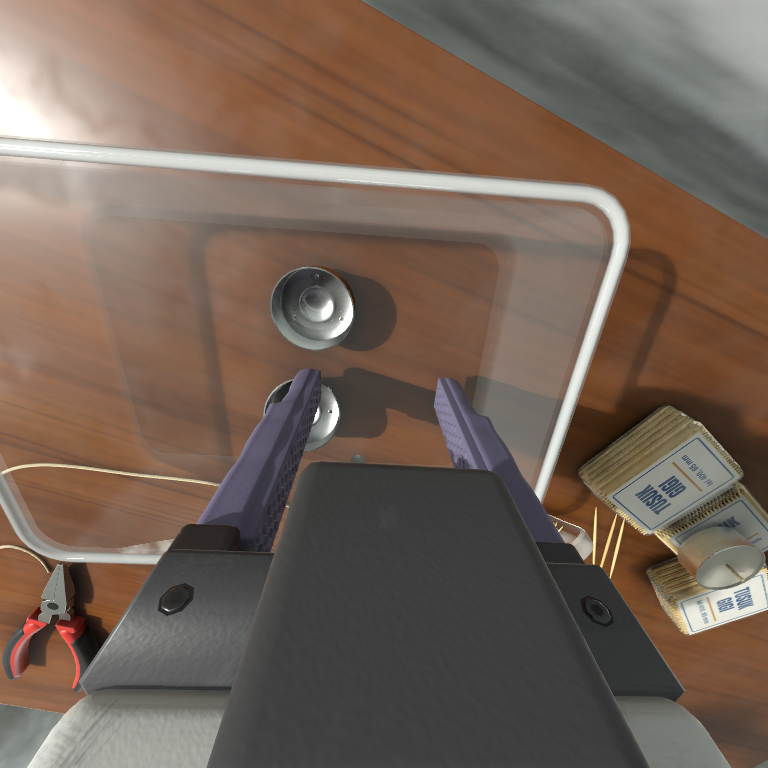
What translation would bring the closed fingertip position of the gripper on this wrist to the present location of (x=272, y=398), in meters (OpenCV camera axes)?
(-0.057, 0.005, 0.006)

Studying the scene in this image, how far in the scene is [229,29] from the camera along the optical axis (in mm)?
125

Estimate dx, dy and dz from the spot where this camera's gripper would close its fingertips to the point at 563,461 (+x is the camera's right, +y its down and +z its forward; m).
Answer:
(0.118, 0.048, 0.042)

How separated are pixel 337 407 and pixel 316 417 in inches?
0.50

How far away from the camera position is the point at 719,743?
380 mm

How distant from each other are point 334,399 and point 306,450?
0.032 meters

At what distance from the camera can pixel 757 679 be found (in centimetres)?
32.4

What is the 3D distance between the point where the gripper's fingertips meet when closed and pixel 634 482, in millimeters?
155

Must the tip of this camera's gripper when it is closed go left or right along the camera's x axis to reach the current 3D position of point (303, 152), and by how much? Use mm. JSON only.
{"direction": "left", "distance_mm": 32}

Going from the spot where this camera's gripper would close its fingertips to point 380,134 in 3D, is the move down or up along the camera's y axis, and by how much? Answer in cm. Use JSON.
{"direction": "up", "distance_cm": 10.8}

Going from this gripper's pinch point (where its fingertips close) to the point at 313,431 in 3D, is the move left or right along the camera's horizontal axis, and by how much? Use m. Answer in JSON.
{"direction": "left", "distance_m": 0.037}

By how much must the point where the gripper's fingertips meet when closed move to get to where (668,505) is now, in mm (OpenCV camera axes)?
(170, 69, 25)

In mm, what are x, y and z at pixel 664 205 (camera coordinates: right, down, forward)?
(130, -83, 152)

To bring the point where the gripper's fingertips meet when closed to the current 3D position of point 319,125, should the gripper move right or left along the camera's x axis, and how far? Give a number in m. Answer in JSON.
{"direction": "left", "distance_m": 0.024}

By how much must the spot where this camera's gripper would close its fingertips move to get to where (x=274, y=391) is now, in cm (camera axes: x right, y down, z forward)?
(-5.2, 0.2, -0.4)

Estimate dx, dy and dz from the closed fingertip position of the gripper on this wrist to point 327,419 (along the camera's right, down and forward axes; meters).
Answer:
(-0.029, 0.018, 0.014)

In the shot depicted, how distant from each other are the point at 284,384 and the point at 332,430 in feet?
0.119

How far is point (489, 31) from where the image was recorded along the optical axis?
0.498 ft

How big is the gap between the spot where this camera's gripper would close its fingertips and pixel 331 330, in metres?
0.039

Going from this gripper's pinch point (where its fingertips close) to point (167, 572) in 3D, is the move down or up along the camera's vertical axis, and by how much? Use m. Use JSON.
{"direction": "down", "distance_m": 0.029}
